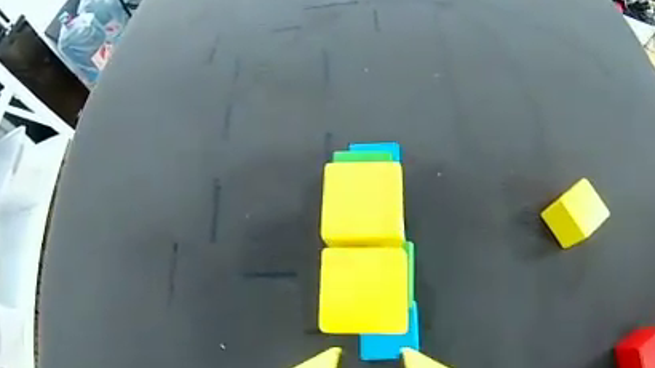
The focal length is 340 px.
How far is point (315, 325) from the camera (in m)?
0.197
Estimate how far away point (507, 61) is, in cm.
25.9
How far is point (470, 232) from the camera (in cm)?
21.2
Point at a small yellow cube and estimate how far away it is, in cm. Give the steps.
Location: (363, 192)
Edges: (323, 204), (401, 204)
Size in the image = 401 - 323 = 78 px
Real size ≈ 2.9 cm
Distance = focal length * real size / size in the image = 340 * 2.9 / 78 = 12.6 cm
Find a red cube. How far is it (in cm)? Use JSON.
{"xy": [644, 352], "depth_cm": 15.0}
